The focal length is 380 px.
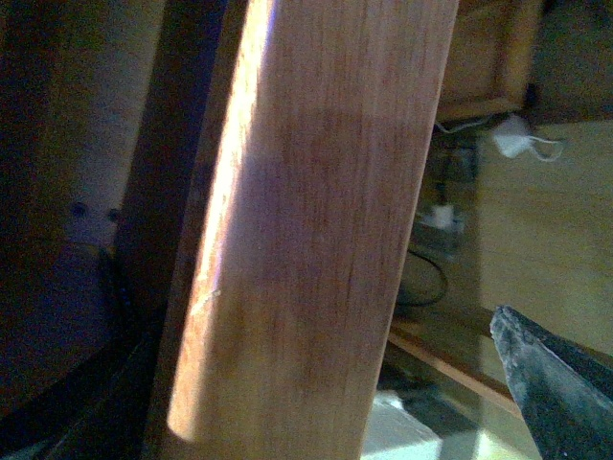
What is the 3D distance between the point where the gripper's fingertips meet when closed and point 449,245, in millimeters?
767

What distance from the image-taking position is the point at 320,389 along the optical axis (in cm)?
8.1

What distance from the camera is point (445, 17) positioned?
8.1 cm

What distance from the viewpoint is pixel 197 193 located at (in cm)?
7.3

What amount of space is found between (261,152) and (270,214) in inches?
0.43

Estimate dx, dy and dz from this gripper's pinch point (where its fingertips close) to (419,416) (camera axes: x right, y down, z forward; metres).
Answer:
(0.214, 0.335, 0.647)

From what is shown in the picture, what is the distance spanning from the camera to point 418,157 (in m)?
0.083

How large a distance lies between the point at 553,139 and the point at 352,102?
76.8 centimetres

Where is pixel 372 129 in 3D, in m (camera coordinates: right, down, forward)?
(0.013, -0.021, 0.077)

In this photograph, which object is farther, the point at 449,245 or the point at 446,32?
the point at 449,245

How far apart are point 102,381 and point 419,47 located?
0.089 metres

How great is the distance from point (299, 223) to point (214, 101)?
2.9 centimetres

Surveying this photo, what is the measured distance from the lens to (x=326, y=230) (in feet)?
0.247

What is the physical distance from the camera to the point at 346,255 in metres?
0.079

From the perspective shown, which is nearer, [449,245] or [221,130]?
[221,130]

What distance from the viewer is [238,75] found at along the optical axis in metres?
0.065

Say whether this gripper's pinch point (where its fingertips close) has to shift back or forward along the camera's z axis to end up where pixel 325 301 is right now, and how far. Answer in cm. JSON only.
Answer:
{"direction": "back", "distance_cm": 2.4}

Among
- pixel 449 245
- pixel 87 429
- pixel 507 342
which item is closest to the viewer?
pixel 87 429

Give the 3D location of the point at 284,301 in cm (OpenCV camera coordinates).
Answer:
(-0.4, 1.3, 7.3)

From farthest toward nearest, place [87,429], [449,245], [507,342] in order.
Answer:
[449,245], [507,342], [87,429]

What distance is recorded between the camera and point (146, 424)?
3.05 inches

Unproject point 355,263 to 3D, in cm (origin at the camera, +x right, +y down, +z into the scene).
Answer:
(1.0, 0.6, 8.0)

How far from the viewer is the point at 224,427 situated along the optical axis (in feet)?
0.236

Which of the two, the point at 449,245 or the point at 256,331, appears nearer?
the point at 256,331

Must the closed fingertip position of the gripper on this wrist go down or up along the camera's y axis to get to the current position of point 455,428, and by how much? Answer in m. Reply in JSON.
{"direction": "down", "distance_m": 0.346}
